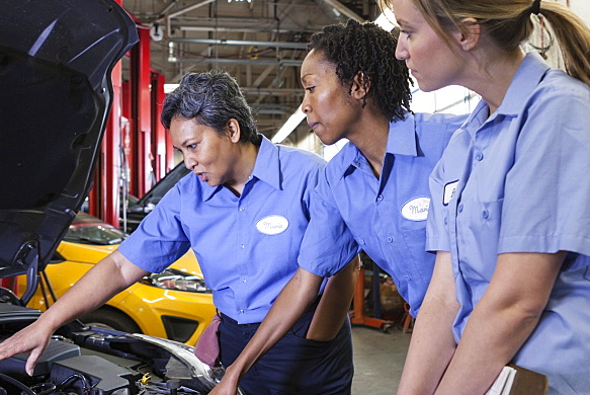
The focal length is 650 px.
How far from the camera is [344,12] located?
801 cm

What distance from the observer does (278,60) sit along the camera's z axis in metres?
11.3

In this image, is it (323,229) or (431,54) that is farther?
(323,229)

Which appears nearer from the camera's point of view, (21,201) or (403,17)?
(403,17)

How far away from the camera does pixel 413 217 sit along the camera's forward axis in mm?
1469

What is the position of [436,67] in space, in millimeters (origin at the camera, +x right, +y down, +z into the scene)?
(223, -205, 998)

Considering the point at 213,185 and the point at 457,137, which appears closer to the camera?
the point at 457,137

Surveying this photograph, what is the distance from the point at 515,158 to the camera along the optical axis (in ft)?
2.82

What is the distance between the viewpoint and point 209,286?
207cm

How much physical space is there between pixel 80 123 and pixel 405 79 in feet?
3.09

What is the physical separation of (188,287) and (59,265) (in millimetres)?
887

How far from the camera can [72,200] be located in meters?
2.09

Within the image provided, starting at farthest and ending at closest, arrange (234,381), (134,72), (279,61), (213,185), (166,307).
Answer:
(279,61)
(134,72)
(166,307)
(213,185)
(234,381)

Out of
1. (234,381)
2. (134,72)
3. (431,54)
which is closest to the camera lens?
(431,54)

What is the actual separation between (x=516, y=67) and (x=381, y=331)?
5422mm

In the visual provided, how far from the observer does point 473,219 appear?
0.91 meters

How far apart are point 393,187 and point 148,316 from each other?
2.80 m

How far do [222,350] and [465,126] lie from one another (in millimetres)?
1282

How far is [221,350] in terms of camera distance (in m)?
2.10

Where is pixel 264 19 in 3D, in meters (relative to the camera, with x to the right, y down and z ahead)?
(-0.48, -2.88, 10.54)

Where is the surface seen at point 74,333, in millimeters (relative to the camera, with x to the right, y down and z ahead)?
(-726, 451, 2254)

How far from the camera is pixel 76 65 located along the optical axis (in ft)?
5.83

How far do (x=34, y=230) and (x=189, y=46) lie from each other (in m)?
12.0
